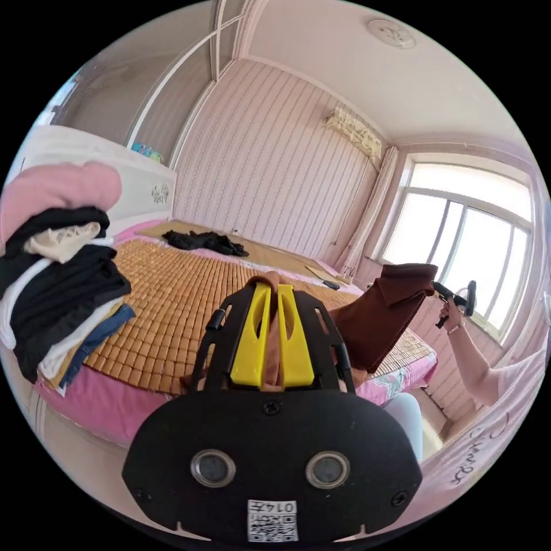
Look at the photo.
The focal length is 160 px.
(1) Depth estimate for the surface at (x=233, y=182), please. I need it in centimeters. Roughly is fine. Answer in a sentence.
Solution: The distance from the camera to the surface at (x=233, y=182) is 199 cm.
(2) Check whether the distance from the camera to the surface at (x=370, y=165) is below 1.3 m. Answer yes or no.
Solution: no
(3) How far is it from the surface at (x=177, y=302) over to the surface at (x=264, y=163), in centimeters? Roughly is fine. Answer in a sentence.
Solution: As the crow flies, the surface at (x=177, y=302) to the surface at (x=264, y=163) is 228 cm.
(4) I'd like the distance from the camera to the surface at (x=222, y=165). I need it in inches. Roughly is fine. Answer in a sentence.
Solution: The surface at (x=222, y=165) is at a depth of 72 in.
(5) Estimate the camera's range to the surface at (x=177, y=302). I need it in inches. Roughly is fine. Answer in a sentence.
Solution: In camera coordinates, the surface at (x=177, y=302) has a depth of 22 in.
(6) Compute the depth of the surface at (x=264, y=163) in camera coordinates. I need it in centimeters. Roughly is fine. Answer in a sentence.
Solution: The estimated depth of the surface at (x=264, y=163) from the camera is 196 cm.
